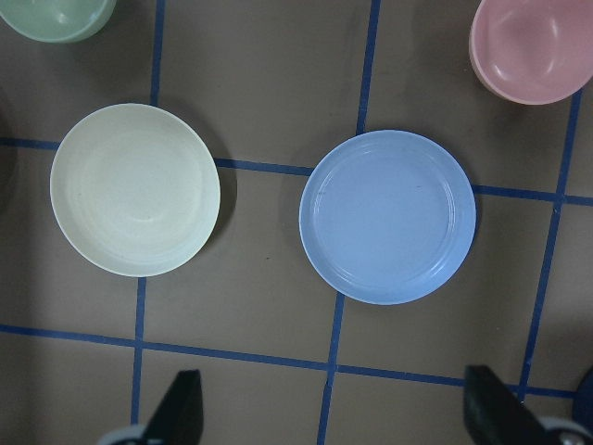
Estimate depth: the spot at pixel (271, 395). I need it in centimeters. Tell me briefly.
The spot at pixel (271, 395) sits about 54.9 centimeters away.
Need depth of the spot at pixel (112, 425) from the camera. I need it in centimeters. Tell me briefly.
About 56.4 centimeters.
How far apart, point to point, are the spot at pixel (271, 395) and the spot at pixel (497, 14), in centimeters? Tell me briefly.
Roughly 52.3 centimeters in a straight line.
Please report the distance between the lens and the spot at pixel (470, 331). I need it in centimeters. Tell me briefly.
I'd estimate 52.8 centimeters.
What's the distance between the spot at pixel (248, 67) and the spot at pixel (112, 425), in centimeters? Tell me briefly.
It comes to 49.1 centimeters.
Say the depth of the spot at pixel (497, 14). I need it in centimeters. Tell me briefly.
46.8 centimeters, roughly.
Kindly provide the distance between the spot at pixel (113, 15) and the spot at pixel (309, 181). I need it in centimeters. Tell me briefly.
About 29.7 centimeters apart.
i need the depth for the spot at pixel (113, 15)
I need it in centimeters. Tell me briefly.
Its depth is about 49.4 centimeters.
